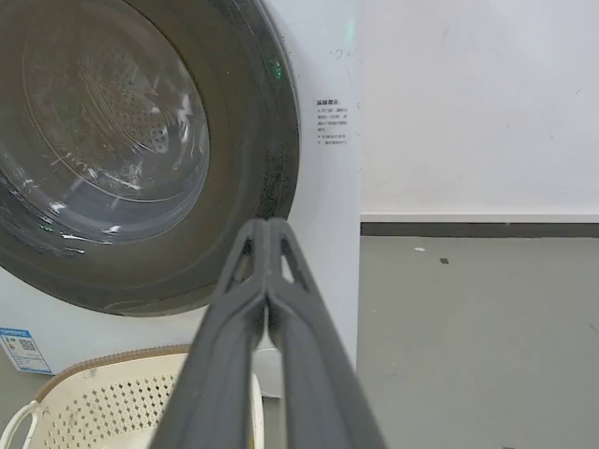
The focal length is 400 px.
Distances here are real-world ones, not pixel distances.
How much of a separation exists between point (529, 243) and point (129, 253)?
93.7 cm

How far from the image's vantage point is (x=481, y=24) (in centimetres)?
79.7

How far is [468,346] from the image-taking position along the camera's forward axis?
75.8 centimetres

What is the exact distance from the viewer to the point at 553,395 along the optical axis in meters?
0.664

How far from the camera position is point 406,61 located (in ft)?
2.758

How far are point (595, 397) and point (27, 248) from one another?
865 mm

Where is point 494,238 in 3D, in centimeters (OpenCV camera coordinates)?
(48.4, 3.4, 104.2)

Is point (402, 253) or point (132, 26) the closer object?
point (132, 26)

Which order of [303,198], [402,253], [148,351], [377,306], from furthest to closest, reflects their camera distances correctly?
[402,253] → [377,306] → [148,351] → [303,198]

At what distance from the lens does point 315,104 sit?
38.8cm

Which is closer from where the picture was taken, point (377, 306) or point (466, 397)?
point (466, 397)

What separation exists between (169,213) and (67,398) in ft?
1.026

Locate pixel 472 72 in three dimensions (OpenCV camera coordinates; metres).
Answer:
(0.357, -0.317, 0.844)

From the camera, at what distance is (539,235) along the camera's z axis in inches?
40.30

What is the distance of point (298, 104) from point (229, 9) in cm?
10.2

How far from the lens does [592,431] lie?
61.0 centimetres

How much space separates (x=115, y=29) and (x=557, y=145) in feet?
3.020

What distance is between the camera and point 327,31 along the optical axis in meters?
0.354

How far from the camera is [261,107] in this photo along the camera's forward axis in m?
0.356

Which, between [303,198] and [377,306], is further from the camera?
[377,306]

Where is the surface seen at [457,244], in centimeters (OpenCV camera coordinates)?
(39.2, 4.8, 103.3)

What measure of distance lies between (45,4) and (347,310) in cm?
49.2

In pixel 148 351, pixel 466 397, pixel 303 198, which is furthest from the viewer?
pixel 466 397
